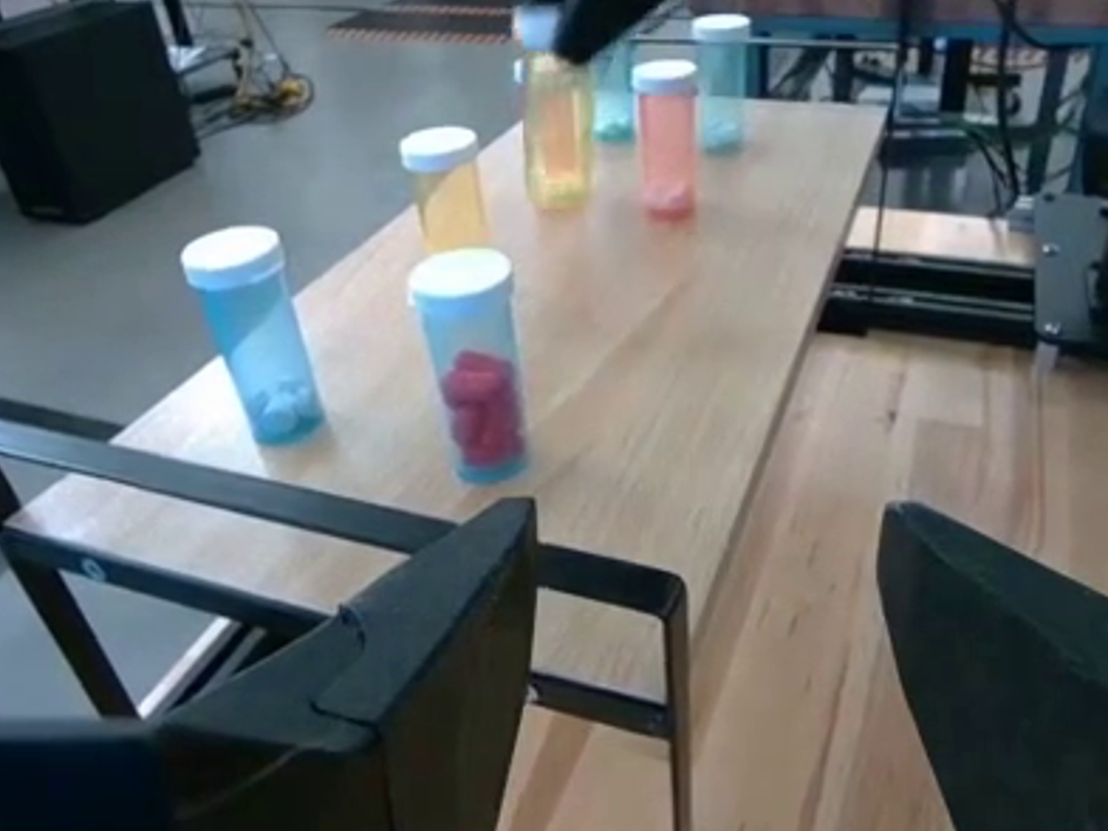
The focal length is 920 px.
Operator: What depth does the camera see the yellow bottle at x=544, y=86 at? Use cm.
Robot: 38.3 cm.
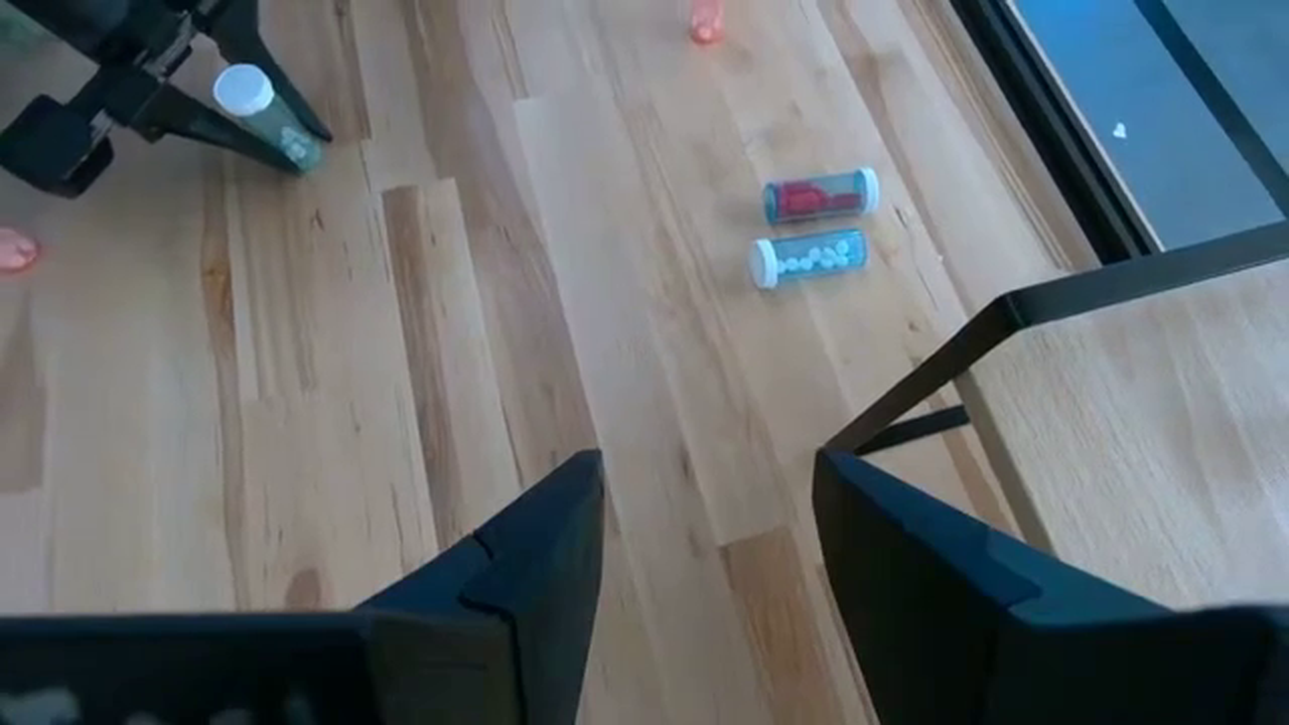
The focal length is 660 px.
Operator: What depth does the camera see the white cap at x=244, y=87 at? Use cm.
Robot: 33.0 cm.
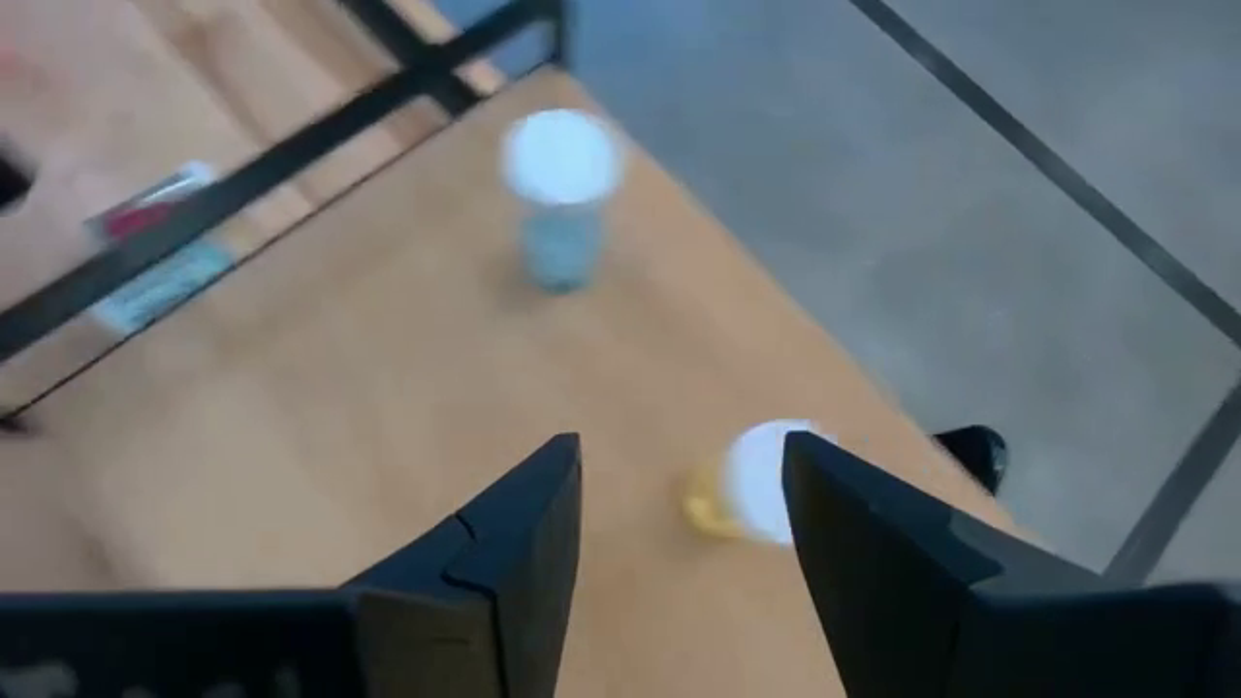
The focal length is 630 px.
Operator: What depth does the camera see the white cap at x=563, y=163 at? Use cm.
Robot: 14.7 cm.
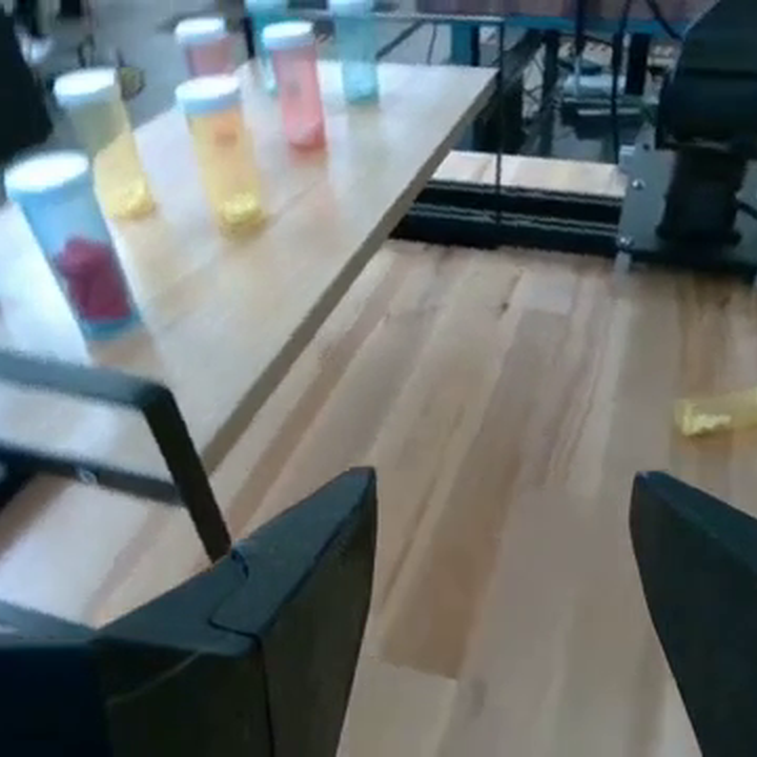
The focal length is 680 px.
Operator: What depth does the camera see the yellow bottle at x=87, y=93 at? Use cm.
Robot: 29.2 cm.
